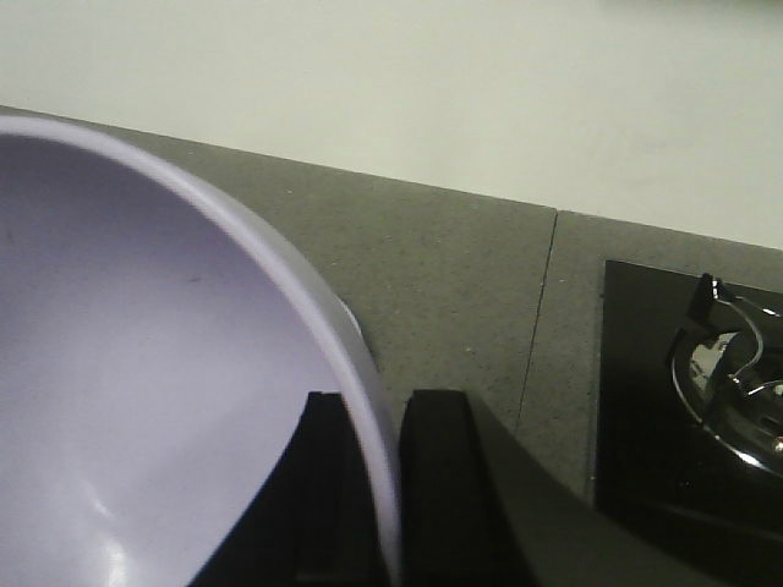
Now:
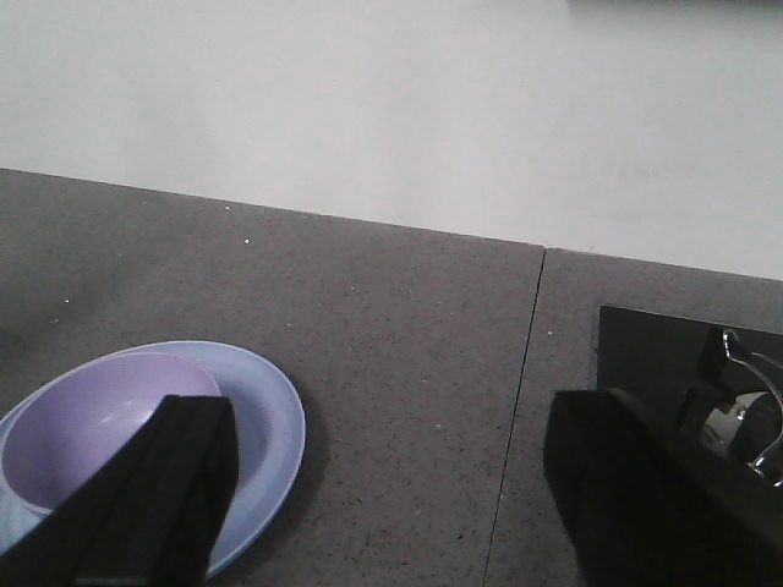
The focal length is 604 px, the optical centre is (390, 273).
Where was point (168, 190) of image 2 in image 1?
[211, 142]
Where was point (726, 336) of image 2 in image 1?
[715, 283]
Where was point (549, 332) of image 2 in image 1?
[561, 279]
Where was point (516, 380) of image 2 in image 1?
[534, 317]
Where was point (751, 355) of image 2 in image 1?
[736, 298]
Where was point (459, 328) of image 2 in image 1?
[483, 273]
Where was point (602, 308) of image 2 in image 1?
[607, 262]
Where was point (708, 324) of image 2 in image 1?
[699, 279]
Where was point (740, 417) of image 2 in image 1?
[722, 350]
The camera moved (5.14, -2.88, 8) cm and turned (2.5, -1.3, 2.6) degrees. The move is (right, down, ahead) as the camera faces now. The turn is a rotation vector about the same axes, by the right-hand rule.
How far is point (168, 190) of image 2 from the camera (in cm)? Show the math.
In image 1: (211, 142)
Lens distortion: small
Corrected for the turn = (211, 142) rotated by (-2.5, 1.3, -2.6) degrees = (222, 178)
Shift in x = 222 - 168 = 54 px
Pixels from centre = 222 - 390 = -168 px
Depth = (focal length × move right - pixels from centre × move ahead) / shift = (604 × 5.14 - (-168) × 8) / 54 = (3104.56 - (-1344)) / 54 = 4448.56 / 54 = 82.4 cm
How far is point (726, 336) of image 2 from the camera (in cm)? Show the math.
In image 1: (715, 283)
Lens distortion: small
Corrected for the turn = (715, 283) rotated by (-2.5, 1.3, -2.6) degrees = (734, 294)
Shift in y = 294 - 336 = -42 px
Pixels from centre = 294 - 273 = 21 px
Depth = (focal length × move down - pixels from centre × move ahead) / shift = (604 × (-2.88) - 21 × 8) / (-42) = (-1739.52 - 168) / (-42) = -1907.52 / (-42) = 45.4 cm
